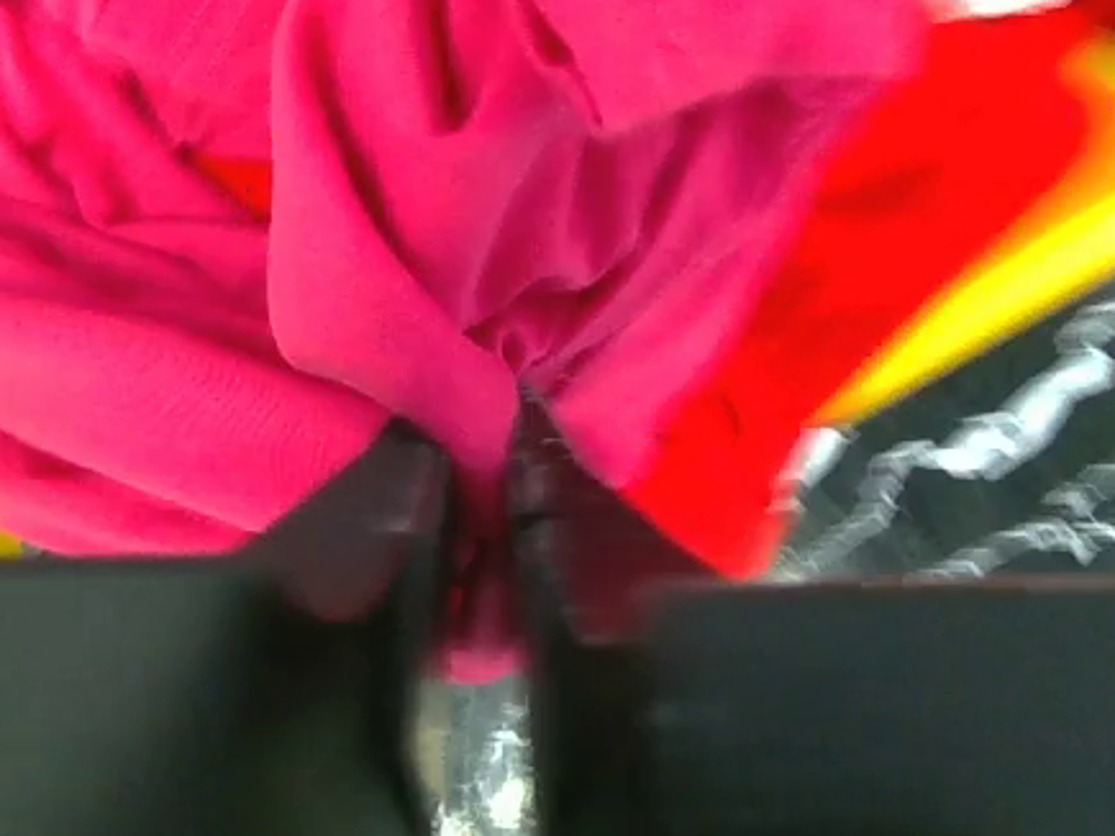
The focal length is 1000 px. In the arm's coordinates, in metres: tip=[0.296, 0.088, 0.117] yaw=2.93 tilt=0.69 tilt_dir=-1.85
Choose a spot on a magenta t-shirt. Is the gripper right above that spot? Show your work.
Magenta t-shirt: pixel (442, 44)
Going straight down, the gripper lands at: (483, 413)
Gap right in the image ≈ -0.006 m
Gap up in the image ≈ 0.053 m
Image right, in the arm's axes = (cos(yaw), sin(yaw)) = (cos(2.93), sin(2.93)) = (-0.978, 0.210)
Image up, in the arm's axes = (-sin(yaw), cos(yaw)) = (-0.210, -0.978)
Move = gap right × image right + gap up × image up = -0.006 × (-0.978, 0.210) + 0.053 × (-0.210, -0.978) = (-0.005, -0.053) m
New position = tip + move = (0.296, 0.088) + (-0.005, -0.053) = (0.291, 0.035) m
Length of the move = √((-0.005)² + (-0.053)²) = 0.053 m
Lined up (within 0.02 m)? 0.053 ≥ 0.02, so no
